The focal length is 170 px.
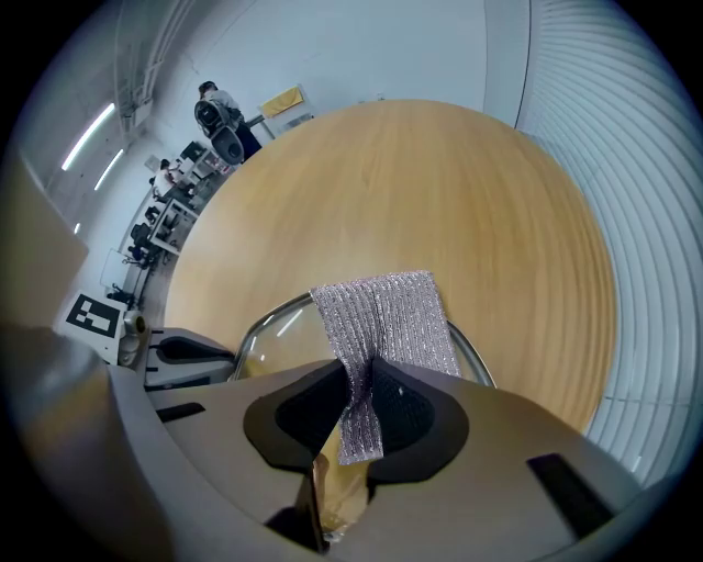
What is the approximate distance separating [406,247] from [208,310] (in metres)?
0.34

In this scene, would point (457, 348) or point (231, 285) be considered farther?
point (231, 285)

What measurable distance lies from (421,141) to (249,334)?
39.6 centimetres

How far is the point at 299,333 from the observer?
6.58 inches

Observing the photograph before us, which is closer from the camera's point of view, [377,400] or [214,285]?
[377,400]

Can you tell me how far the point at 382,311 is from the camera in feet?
0.36

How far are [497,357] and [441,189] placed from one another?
194 mm

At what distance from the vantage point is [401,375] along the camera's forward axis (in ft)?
0.25

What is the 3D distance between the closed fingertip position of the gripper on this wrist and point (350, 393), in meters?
0.03

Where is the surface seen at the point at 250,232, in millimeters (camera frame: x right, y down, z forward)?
(-195, -84, 269)

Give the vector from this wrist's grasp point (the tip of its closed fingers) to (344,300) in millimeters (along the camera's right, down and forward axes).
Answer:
(-2, -38, 1)

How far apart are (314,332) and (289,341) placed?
34mm

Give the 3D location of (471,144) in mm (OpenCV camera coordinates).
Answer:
(192, -225, 200)

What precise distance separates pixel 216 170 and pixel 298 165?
4503mm

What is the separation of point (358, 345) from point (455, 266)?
0.12 m

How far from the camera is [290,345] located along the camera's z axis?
16.5cm

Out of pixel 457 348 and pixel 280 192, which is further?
pixel 280 192

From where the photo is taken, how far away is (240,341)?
7.43 inches

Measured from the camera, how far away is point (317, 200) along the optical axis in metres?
0.24

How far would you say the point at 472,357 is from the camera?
11.1cm

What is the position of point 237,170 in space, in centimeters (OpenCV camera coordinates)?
(-44.1, -39.7, 47.1)

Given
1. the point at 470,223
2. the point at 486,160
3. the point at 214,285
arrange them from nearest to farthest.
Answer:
1. the point at 470,223
2. the point at 486,160
3. the point at 214,285

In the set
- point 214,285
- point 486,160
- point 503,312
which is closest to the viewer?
point 503,312

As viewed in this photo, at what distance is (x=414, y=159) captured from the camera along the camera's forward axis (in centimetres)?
21.5

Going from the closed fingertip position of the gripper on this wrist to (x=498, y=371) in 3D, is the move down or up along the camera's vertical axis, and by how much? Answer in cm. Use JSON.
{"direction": "down", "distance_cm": 2.4}

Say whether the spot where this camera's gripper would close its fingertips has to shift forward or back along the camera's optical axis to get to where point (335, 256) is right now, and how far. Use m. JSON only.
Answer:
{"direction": "forward", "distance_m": 0.083}

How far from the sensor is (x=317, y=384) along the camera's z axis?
72mm
